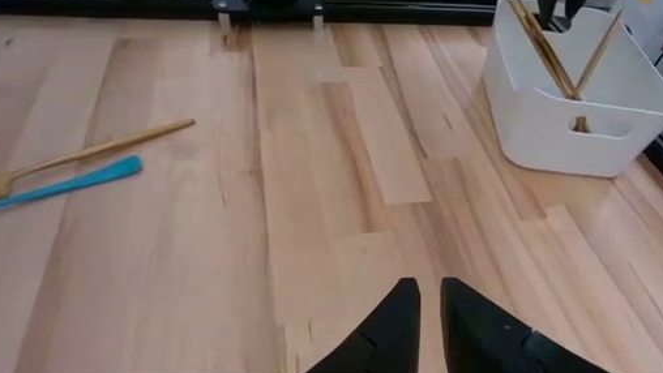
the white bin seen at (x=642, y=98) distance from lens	394 mm
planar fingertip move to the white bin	Right 221 mm, then up 24 mm
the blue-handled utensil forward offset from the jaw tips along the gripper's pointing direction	227 mm
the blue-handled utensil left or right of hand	Left
